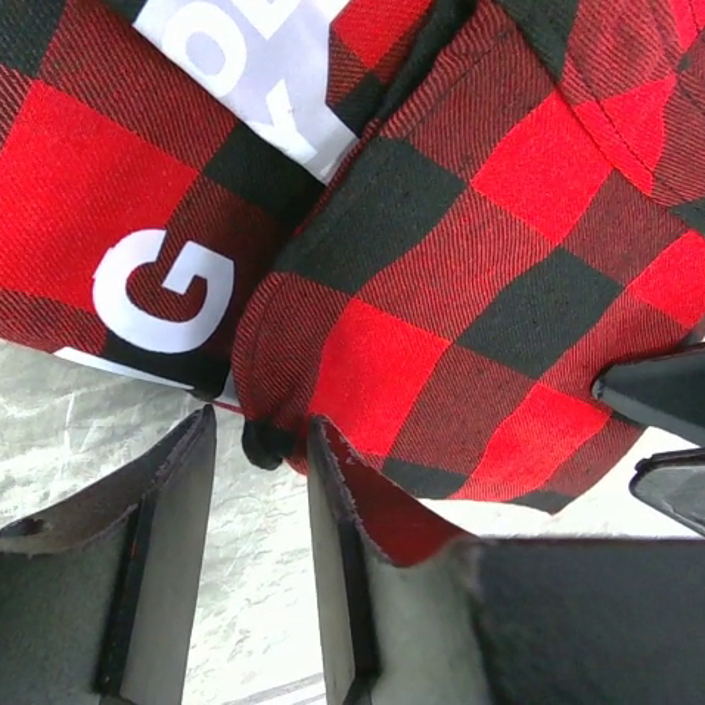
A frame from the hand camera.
The plaid shirt at (544, 219) is positioned to the gripper's right.
The forward offset of the plaid shirt at (544, 219) from the gripper's fingertips along the approach axis is 0.04 m.
